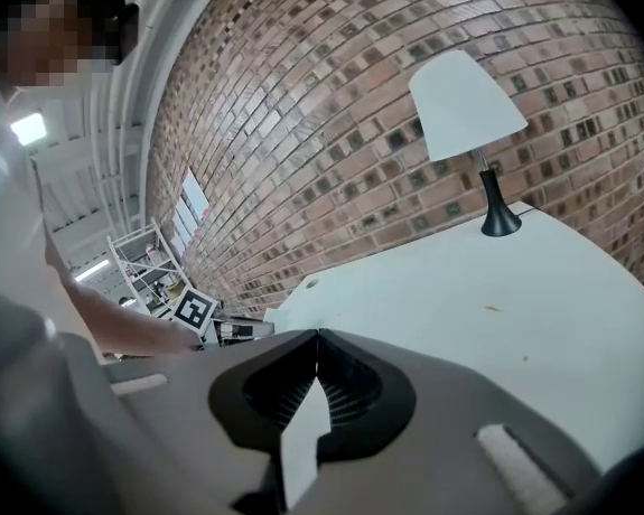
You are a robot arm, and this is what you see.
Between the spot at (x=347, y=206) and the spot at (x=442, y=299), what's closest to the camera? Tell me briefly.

The spot at (x=442, y=299), I think.

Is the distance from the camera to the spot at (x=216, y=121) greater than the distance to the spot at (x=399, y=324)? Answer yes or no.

Yes.

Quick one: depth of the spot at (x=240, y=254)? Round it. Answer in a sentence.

That's 38 inches.

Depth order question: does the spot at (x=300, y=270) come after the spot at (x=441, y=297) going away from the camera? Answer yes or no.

Yes.

